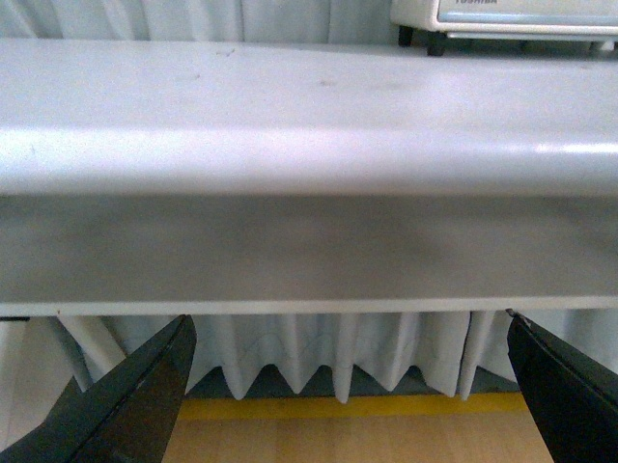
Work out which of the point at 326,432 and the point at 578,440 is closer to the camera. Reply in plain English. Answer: The point at 578,440, it seems.
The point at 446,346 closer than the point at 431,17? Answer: No.
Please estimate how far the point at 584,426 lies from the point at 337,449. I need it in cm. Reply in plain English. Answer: I'd say 83.1 cm.
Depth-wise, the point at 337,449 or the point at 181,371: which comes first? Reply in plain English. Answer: I'd say the point at 181,371.
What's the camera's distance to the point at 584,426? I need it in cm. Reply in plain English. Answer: Estimated at 7.3 cm.
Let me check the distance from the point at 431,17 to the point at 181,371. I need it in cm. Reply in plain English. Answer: ~42.8 cm
